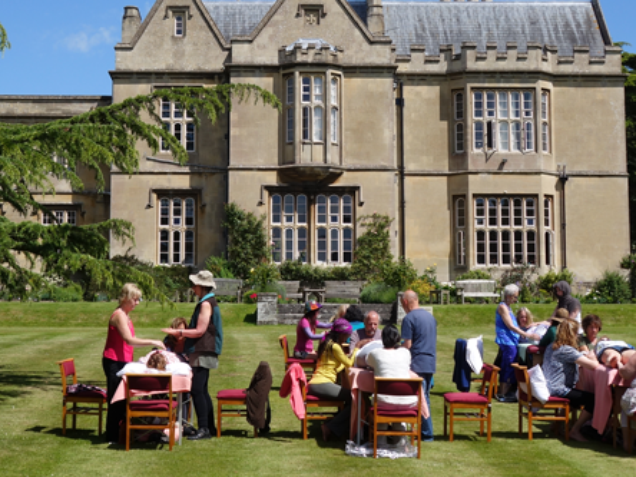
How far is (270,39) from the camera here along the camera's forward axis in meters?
29.4

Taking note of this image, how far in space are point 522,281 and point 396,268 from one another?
4066mm

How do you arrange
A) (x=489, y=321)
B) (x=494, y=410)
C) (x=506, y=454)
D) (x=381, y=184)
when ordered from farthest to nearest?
1. (x=381, y=184)
2. (x=489, y=321)
3. (x=494, y=410)
4. (x=506, y=454)

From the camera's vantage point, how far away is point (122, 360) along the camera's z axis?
9072 mm

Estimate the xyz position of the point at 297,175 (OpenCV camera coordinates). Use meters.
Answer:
(-0.65, -1.95, 29.23)

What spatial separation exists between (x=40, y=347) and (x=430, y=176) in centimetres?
1644

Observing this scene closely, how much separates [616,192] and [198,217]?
43.9 feet

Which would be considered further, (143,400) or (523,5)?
(523,5)

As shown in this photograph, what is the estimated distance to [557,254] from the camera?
101ft

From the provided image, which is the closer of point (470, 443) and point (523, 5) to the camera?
point (470, 443)

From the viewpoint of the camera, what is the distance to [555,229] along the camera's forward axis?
3074 cm

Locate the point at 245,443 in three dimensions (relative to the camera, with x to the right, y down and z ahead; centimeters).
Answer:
(-69, 195, 895)

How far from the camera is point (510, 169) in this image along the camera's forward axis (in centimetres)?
3013

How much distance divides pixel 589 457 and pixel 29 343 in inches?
489

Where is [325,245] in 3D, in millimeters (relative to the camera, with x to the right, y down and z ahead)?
(238, 224, 29584)

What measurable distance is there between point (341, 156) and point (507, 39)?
807 centimetres

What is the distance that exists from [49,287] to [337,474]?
511 cm

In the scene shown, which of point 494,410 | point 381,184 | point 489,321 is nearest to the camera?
point 494,410

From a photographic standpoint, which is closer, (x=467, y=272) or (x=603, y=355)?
(x=603, y=355)

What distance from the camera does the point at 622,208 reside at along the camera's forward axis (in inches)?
1219

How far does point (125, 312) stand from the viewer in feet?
29.3

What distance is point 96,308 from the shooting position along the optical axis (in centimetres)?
2390

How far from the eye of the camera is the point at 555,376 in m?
9.87
